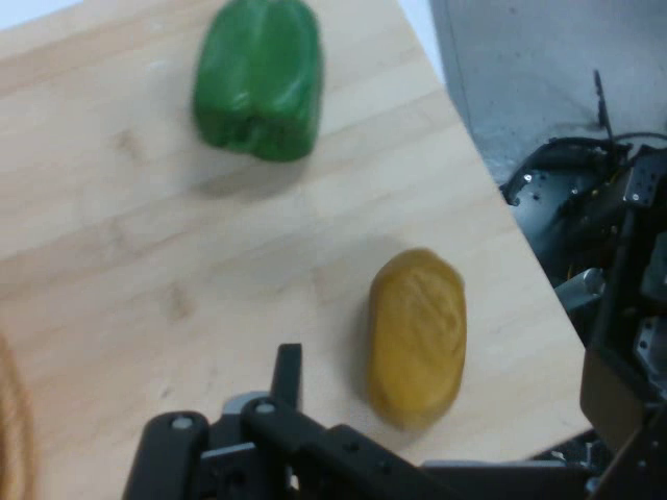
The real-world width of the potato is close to 46 mm.
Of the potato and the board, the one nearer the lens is the potato.
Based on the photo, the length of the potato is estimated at 91 mm.
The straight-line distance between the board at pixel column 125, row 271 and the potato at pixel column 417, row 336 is 166 mm.
